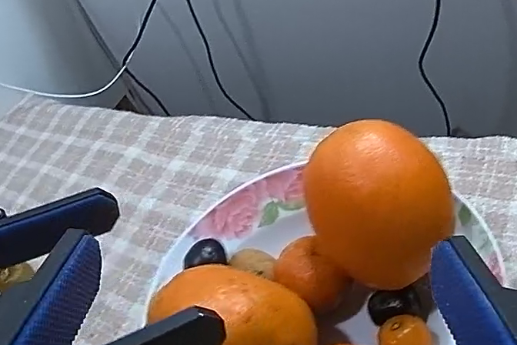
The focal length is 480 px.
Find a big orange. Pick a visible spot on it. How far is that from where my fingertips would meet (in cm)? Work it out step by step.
Where the fingertips would meet: at (266, 242), depth ≈ 12.9 cm
Big orange: at (380, 203), depth ≈ 18.1 cm
Ahead = object depth − fingertip depth = 18.1 − 12.9 = 5.2 cm
Right of the fingertips ≈ 4.5 cm
Down from the fingertips ≈ 0.0 cm
Total distance = √(ahead² + right² + down²) = √(5.2² + 4.5² + 0.0²) = 6.9 cm
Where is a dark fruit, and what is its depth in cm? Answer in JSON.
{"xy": [209, 252], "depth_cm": 23.6}
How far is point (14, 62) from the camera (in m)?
0.56
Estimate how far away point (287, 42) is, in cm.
50.8
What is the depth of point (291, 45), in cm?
50.7
